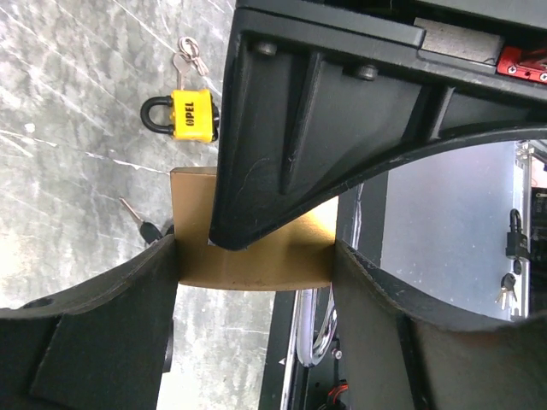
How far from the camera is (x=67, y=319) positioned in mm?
63

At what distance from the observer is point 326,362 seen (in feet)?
1.30

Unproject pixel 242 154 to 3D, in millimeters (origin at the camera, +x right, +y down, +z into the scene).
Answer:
(-10, -17, 109)

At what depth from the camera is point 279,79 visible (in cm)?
9.8

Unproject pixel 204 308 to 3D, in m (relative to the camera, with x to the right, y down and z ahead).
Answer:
(-0.067, 0.101, 0.331)

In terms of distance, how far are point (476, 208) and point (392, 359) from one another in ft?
2.06

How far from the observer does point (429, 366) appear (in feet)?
0.18

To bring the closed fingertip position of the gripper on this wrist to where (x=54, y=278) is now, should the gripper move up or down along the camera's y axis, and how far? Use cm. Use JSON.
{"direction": "down", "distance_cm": 4.0}

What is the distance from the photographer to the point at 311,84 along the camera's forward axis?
95 mm

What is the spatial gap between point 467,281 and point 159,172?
534 mm

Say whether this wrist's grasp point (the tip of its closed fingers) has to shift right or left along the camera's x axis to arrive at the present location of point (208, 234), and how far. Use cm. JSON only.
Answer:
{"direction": "left", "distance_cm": 1.8}

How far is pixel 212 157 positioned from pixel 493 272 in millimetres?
571

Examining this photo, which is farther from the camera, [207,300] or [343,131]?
[207,300]

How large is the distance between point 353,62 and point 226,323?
305mm

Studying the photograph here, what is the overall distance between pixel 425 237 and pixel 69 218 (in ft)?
1.54

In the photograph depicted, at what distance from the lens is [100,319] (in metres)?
0.07

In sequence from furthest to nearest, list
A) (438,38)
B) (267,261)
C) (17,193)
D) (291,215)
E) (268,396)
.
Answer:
(268,396), (17,193), (267,261), (291,215), (438,38)

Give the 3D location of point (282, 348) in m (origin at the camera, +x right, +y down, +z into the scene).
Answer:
(0.011, 0.162, 0.380)

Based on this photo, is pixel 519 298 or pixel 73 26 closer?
pixel 73 26

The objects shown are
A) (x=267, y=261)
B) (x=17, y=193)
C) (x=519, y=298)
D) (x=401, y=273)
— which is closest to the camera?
(x=267, y=261)

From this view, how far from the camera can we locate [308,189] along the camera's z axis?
11.2 centimetres

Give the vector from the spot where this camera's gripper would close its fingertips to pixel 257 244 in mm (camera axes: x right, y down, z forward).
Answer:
(0, -3, -15)

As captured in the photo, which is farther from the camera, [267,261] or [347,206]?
[347,206]

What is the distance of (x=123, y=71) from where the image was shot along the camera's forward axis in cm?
30.4

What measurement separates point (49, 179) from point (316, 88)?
0.26m

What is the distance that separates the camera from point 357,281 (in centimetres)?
10.1

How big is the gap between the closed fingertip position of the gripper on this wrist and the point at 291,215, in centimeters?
3.9
